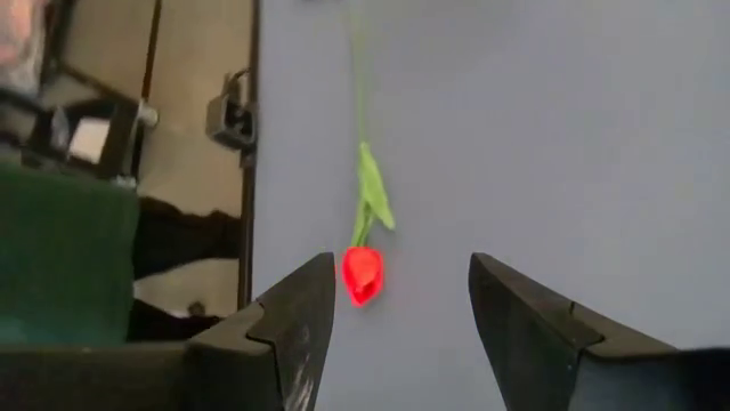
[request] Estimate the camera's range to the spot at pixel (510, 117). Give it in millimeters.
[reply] 308 millimeters or so.
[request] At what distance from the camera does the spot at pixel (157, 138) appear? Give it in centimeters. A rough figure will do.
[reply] 195 centimeters from the camera.
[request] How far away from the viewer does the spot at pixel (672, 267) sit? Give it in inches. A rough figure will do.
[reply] The depth is 9 inches.
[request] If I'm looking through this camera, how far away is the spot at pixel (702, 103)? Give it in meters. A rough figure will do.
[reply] Looks like 0.25 meters.
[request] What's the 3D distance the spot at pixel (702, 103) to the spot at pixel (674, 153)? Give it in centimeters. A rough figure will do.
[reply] Around 4 centimeters, point to point.
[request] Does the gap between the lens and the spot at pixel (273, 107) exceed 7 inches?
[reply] yes
